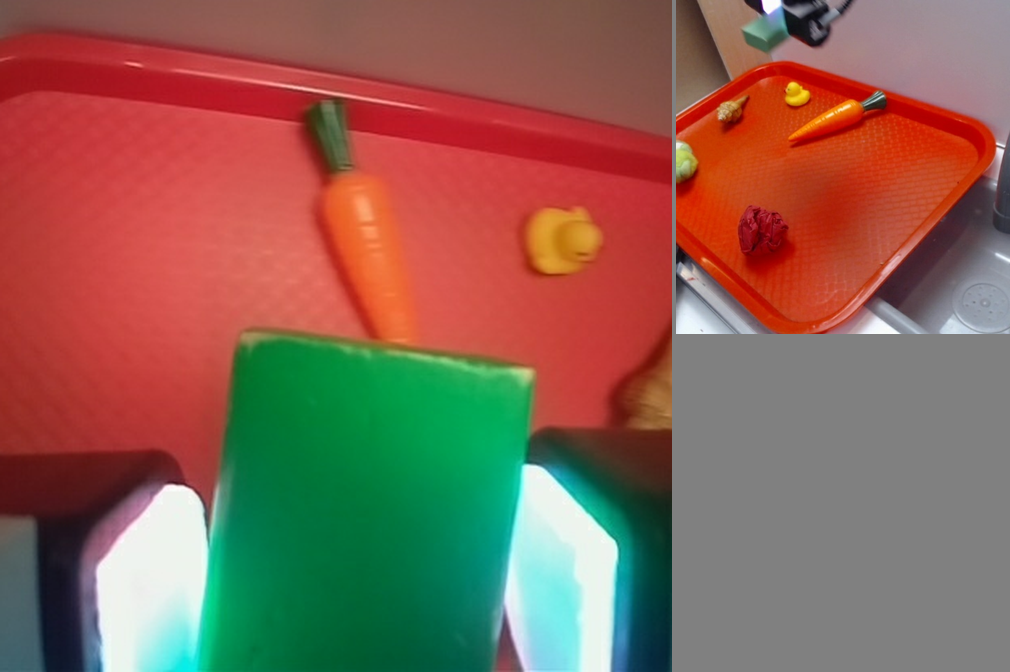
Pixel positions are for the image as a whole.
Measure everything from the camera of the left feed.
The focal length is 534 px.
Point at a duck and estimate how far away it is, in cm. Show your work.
Position in the image: (561, 242)
Edge pixels: (524, 241), (601, 241)
Span in the image = 601 - 524 = 77 px
Real span ≈ 3.5 cm
Depth = focal length · real span / span in the image = 534 · 3.5 / 77 = 24.3 cm
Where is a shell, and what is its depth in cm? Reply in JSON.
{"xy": [661, 379], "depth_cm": 25.9}
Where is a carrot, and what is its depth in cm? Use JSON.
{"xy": [366, 239], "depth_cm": 23.0}
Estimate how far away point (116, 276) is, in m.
0.225
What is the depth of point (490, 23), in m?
0.202
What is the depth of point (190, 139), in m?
0.234
